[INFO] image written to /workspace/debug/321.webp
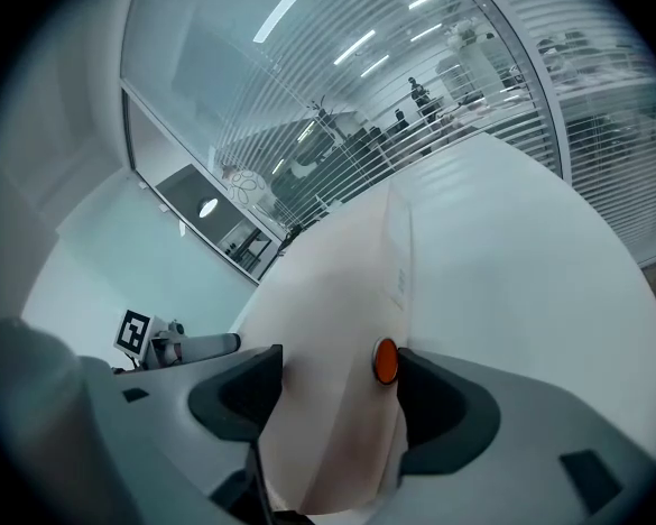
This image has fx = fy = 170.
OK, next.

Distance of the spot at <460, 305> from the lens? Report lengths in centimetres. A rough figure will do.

11 cm.

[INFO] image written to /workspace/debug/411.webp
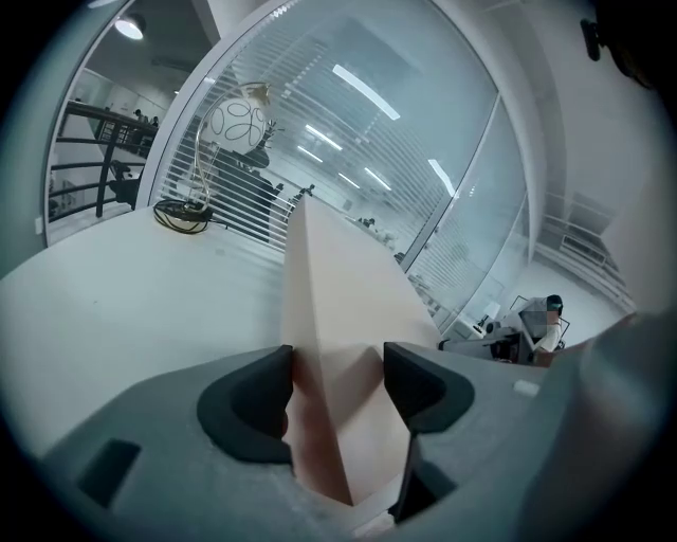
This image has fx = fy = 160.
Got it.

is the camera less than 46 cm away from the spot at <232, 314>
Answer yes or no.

Yes.

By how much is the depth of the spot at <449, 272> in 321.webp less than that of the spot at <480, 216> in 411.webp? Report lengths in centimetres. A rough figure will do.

69 cm.

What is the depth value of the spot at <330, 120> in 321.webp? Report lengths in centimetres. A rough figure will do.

41 cm.

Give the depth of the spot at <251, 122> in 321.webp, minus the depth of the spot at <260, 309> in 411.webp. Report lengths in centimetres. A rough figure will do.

22 cm.

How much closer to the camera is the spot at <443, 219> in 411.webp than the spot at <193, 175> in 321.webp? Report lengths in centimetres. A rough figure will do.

99 cm.

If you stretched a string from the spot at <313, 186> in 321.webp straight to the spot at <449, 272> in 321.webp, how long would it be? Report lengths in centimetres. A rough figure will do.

56 cm.

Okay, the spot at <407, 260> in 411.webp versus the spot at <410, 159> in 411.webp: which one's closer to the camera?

The spot at <410, 159> in 411.webp.

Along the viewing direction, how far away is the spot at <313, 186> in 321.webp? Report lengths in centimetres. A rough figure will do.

59 cm.

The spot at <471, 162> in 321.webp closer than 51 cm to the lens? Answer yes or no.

Yes.

